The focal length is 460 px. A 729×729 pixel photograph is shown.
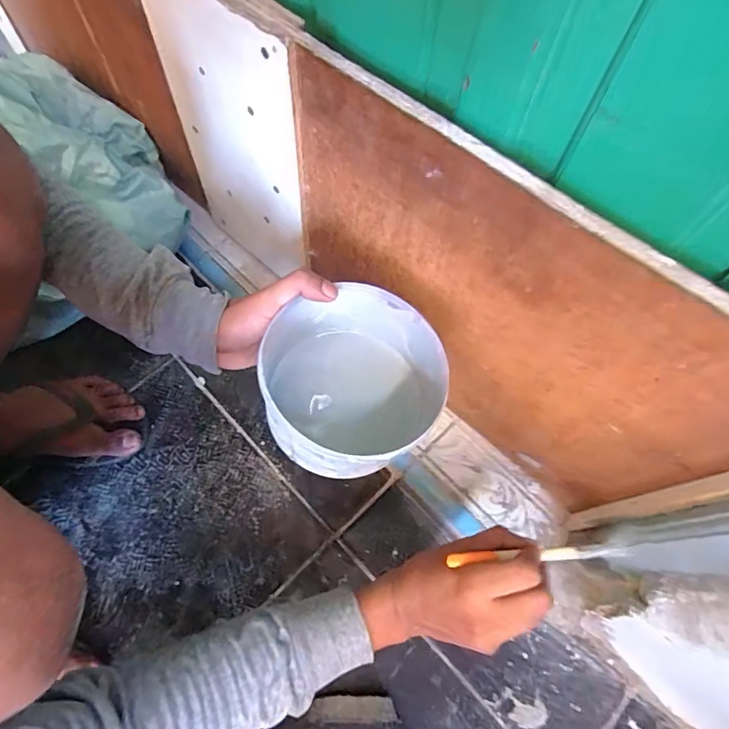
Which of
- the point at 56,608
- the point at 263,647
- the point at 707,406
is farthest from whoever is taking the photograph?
the point at 263,647

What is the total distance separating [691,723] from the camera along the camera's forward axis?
43.3 centimetres

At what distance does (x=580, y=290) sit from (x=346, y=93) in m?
0.203

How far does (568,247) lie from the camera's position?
27.6 centimetres

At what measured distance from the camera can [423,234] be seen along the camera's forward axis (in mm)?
364

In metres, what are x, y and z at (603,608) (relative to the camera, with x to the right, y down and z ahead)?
(0.224, 0.229, 0.435)

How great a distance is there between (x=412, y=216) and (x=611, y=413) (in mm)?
210

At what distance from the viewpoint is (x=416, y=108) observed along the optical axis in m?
0.293

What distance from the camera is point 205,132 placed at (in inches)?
19.13

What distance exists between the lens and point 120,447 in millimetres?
509

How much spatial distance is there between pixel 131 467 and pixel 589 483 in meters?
0.490

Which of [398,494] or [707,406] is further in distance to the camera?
[398,494]

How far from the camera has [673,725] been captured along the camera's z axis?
1.446 ft

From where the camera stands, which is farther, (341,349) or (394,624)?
(341,349)

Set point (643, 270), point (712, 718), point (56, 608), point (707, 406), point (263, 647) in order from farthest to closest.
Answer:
point (712, 718) > point (263, 647) > point (707, 406) > point (643, 270) > point (56, 608)

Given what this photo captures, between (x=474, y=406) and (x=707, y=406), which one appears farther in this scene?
(x=474, y=406)

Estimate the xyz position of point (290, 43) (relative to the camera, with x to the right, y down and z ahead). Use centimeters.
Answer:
(-5.1, -22.0, 32.3)

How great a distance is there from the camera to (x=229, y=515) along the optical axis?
51.0cm

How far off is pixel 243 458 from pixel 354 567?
0.581ft

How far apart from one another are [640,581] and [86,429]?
57.4cm

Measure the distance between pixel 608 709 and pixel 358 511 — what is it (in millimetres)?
302

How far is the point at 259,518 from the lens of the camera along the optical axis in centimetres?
51.1

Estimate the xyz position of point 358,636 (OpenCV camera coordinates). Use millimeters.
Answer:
(-5, 214, 357)
